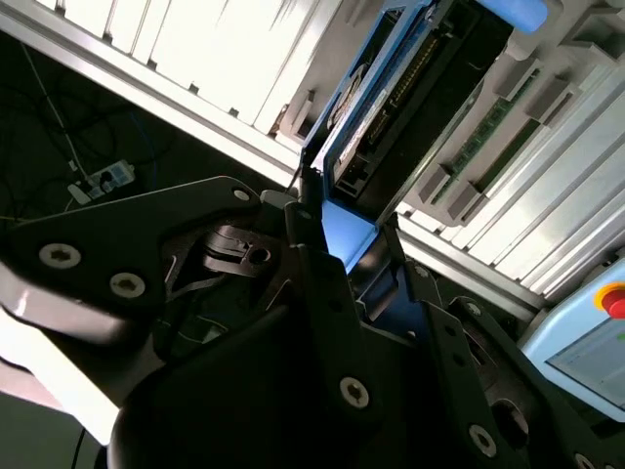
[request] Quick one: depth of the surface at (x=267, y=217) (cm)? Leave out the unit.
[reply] 11.3
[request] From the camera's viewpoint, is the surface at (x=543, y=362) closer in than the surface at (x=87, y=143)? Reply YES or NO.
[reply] YES.
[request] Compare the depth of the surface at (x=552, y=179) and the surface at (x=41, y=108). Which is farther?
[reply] surface at (x=41, y=108)
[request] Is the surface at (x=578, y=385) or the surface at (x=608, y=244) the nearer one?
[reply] surface at (x=608, y=244)
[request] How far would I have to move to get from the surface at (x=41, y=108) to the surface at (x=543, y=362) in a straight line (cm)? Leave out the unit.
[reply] 140.9
